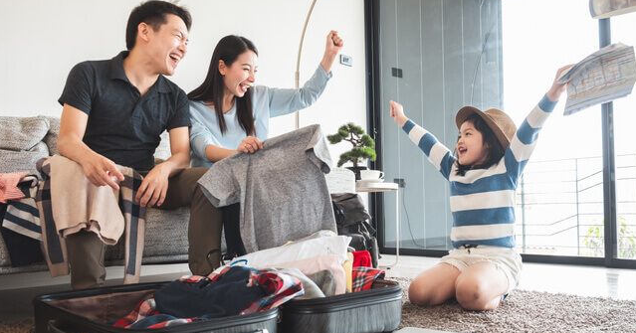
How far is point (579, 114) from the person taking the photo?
10.3 feet

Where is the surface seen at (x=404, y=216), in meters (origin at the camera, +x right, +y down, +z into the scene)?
(0.65, 0.38, 4.11)

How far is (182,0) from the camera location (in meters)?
3.24

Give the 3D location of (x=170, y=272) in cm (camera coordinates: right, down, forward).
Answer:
(-82, 59, 305)

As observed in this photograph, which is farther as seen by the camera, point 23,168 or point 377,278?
point 23,168

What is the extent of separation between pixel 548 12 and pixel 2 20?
2981 mm

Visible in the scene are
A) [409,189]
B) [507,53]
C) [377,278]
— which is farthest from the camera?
[409,189]

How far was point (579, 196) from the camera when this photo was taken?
10.3ft

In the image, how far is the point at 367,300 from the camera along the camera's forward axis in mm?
1260

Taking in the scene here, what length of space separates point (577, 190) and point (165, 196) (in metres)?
2.41

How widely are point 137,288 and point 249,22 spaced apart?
2.52 metres

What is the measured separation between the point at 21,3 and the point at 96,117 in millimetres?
1243

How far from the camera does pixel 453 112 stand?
368 cm

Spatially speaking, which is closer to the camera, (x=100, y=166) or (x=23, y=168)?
(x=100, y=166)

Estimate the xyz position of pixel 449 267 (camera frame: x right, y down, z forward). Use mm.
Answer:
(455, 352, 1884)

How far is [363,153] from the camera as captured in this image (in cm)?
306

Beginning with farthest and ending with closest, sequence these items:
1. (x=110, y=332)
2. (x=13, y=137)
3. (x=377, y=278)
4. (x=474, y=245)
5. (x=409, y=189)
(x=409, y=189) > (x=13, y=137) > (x=474, y=245) > (x=377, y=278) > (x=110, y=332)

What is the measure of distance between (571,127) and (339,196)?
1629mm

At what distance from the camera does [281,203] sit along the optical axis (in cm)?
169

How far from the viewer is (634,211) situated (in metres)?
2.96

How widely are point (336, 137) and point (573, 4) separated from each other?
5.26 feet

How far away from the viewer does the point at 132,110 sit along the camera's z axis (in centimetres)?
186

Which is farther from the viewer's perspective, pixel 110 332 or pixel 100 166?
pixel 100 166
